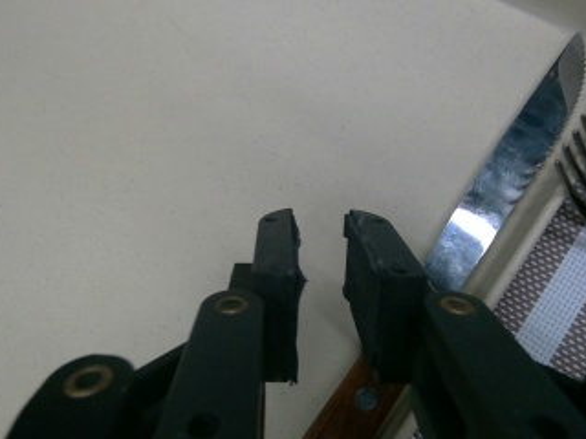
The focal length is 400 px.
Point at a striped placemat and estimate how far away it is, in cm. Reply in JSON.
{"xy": [585, 308], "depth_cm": 12.0}
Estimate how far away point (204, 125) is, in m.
0.15
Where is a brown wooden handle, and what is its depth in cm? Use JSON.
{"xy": [350, 417], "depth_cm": 10.8}
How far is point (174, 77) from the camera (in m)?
0.16
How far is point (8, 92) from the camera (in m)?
0.17
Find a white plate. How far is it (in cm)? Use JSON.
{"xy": [118, 123], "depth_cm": 15.7}
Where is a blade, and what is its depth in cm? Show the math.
Position in the image: (533, 132)
Edges: (492, 151), (532, 177)
Size in pixels = sqrt((532 - 492)^2 + (177 - 151)^2) = 48 px
Actual size ≈ 1.5 cm
Depth = focal length * actual size / size in pixels = 400 * 1.5 / 48 = 12.5 cm
